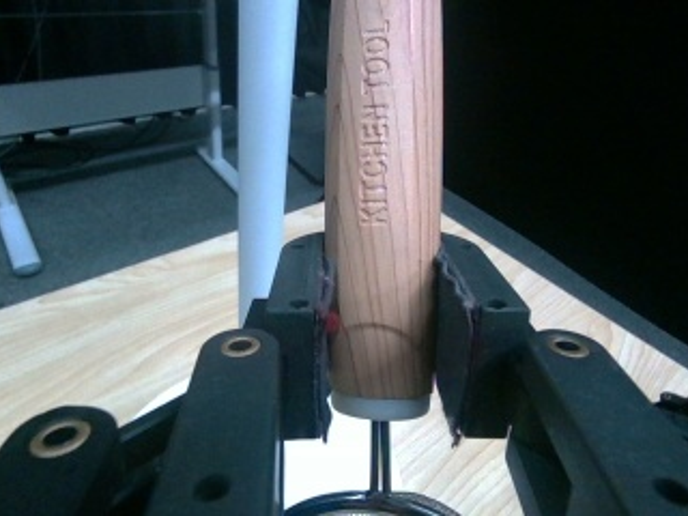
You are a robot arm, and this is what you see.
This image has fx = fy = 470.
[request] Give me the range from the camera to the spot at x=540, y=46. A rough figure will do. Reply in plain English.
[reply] 1.2 meters.
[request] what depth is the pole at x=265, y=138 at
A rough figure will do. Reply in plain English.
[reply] Looks like 0.2 meters.
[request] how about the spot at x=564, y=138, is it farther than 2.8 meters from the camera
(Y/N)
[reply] N
